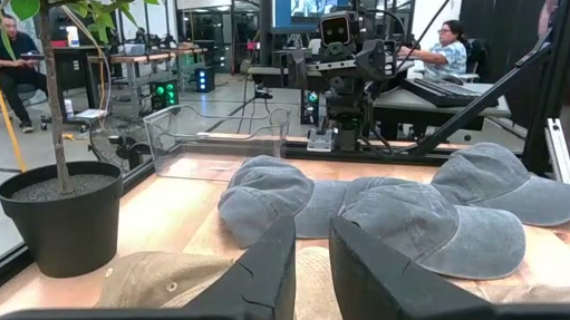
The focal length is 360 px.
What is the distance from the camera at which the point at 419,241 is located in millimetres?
389

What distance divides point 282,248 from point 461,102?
0.997 meters

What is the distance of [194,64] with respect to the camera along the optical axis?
4.309 meters

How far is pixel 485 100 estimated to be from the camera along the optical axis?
721mm

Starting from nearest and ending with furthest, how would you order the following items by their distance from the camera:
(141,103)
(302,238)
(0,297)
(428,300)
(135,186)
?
(428,300)
(0,297)
(302,238)
(135,186)
(141,103)

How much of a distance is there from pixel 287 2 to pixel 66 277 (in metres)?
0.973

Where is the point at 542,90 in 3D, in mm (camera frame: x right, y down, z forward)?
(449, -121, 640)

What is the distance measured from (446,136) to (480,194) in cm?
28.6

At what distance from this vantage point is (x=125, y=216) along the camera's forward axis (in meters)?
0.505

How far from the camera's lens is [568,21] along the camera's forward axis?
0.593m

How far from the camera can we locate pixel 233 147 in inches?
24.65

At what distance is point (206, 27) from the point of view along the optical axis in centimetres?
436.1

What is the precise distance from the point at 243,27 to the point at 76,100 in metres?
2.026

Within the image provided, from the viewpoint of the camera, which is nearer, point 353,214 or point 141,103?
point 353,214

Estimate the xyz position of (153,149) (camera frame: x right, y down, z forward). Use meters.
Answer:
(-0.236, -0.018, 0.640)

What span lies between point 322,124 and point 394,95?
42.4 centimetres

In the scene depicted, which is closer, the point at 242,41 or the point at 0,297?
the point at 0,297

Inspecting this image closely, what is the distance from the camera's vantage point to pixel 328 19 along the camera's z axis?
0.579m

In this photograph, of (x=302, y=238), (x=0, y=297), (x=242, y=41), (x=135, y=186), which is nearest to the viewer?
(x=0, y=297)

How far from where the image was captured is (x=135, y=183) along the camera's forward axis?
61.0 cm

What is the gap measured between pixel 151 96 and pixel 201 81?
66.7cm

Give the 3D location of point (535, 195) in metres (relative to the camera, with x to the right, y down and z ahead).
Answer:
(0.339, 0.048, 0.494)
